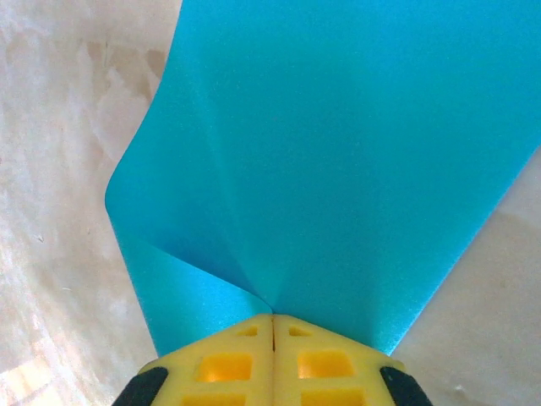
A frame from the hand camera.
**How far is the point at (18, 254) beyond the point at (106, 140) as seen from the camera in centimeters?**
6.2 centimeters

**what's the real distance the point at (391, 24) to the point at (223, 307)
In centimeters, please.**
8.7 centimeters

**Could you estimate how far the point at (175, 368) is from the camera in centimeters?**
6.4 centimeters

